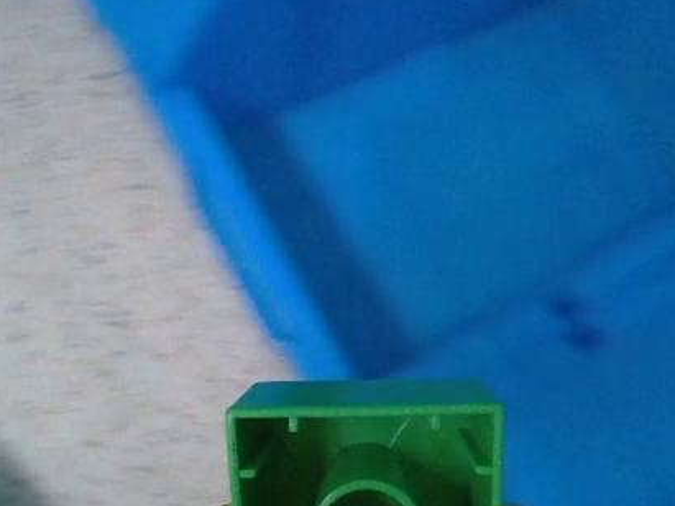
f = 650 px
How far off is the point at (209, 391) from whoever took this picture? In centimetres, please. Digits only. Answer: 26.3
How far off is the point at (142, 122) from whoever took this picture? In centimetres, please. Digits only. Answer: 29.3
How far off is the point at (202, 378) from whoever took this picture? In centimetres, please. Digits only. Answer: 26.4
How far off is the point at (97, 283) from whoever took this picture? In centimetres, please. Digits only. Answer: 26.9
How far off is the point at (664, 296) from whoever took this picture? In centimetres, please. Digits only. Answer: 18.2
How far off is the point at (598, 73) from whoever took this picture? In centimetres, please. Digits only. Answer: 33.1
